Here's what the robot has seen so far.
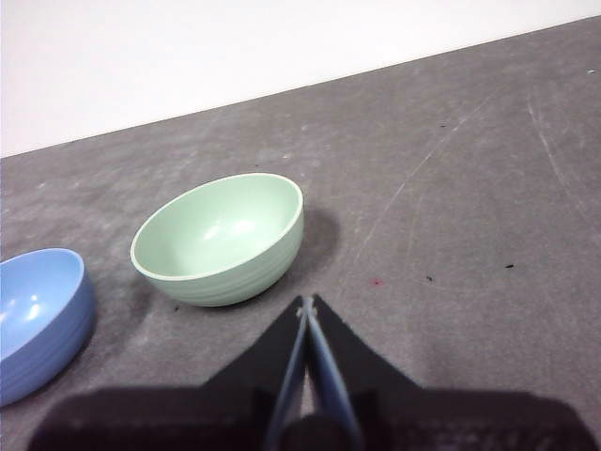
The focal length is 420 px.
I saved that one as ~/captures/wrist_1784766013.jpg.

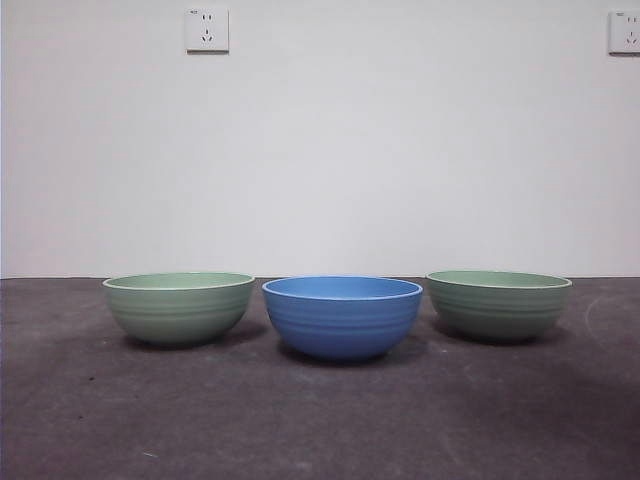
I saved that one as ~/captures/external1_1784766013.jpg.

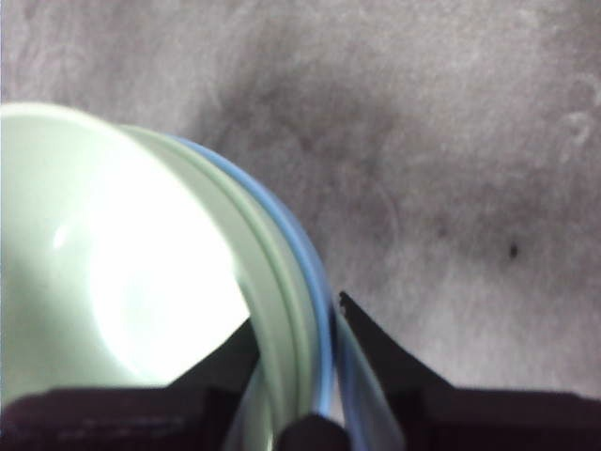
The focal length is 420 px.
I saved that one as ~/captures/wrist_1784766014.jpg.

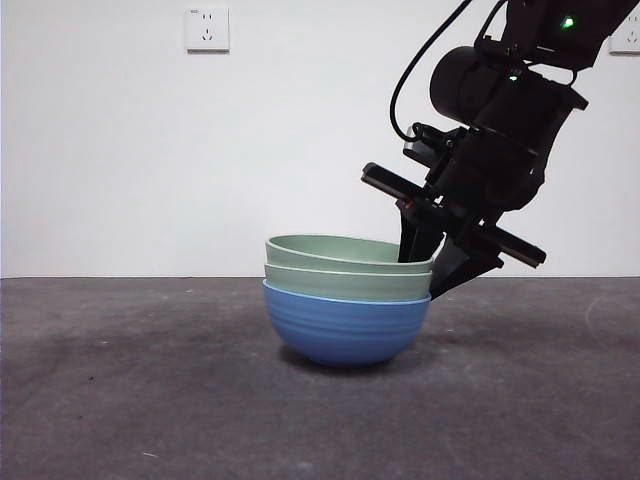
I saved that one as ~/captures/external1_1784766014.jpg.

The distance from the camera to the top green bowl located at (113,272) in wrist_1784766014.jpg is 16 centimeters.
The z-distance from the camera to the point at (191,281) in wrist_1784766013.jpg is 27 centimeters.
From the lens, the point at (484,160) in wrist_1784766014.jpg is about 15 centimeters away.
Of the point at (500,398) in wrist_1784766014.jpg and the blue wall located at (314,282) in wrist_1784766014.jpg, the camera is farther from the blue wall located at (314,282) in wrist_1784766014.jpg.
